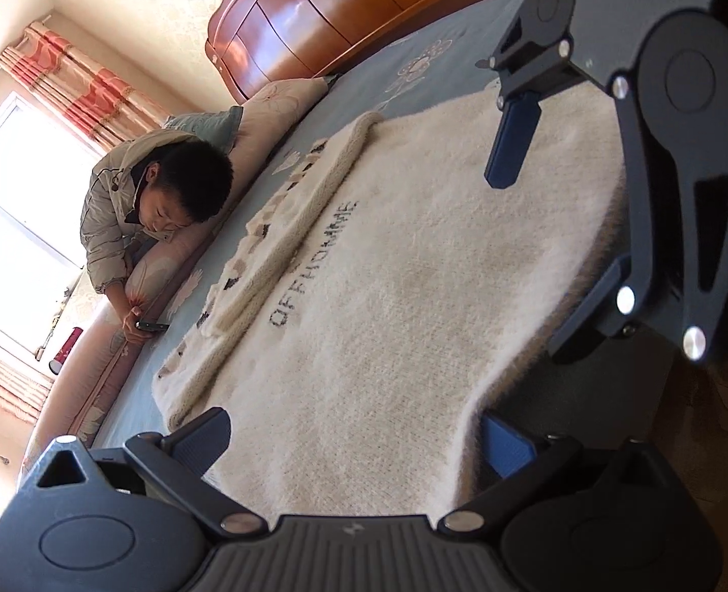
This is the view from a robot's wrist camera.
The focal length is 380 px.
camera to the surface at 158,331 longer than camera to the surface at 244,532? (Y/N)
Y
What's the range from the camera to the surface at 272,106 (cm)? A rough figure will do. Say it as you would aloud.
One hundred six centimetres
Which object lies further away from the lens, the surface at 426,280 or the surface at 45,349?
The surface at 45,349
From the camera, how far is the surface at 142,293 (cm)? A rough figure will do. Say it as you would aloud.
Ninety-one centimetres
please estimate depth for the surface at 375,72
Answer in cm. A rough figure will do. Say it as you would aloud.
Eighty-two centimetres
